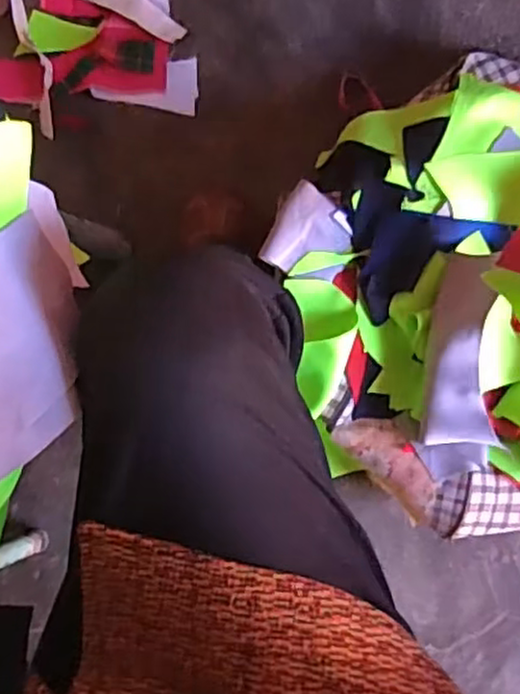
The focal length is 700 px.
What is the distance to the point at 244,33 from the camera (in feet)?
2.553

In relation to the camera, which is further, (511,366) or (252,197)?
(252,197)

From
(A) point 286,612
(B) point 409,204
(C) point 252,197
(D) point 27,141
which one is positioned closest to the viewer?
(A) point 286,612

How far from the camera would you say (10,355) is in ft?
1.114

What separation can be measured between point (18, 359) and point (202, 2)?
1.936ft

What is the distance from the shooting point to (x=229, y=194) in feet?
2.478

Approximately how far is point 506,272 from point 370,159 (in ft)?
0.773

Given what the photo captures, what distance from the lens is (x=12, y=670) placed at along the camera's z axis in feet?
1.272

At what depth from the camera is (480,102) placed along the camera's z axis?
0.692 m

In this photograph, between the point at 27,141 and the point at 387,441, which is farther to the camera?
the point at 387,441

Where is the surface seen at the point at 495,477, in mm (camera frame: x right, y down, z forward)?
(226, 125, 691)

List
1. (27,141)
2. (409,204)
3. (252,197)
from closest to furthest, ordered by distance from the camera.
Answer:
(27,141), (409,204), (252,197)

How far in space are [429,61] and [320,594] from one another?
651 millimetres

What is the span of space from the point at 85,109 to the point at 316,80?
0.260 metres

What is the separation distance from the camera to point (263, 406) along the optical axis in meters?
0.343

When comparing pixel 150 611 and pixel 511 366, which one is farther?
pixel 511 366

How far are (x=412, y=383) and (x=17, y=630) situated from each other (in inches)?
17.59

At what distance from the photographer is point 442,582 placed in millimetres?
779

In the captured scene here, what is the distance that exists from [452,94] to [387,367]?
0.910 ft

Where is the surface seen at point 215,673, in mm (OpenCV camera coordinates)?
(-21, 154, 334)

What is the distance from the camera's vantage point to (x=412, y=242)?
26.22 inches

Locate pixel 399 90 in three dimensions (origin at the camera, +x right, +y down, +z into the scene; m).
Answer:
(0.155, -0.287, 0.788)

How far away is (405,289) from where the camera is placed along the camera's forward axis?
2.237ft
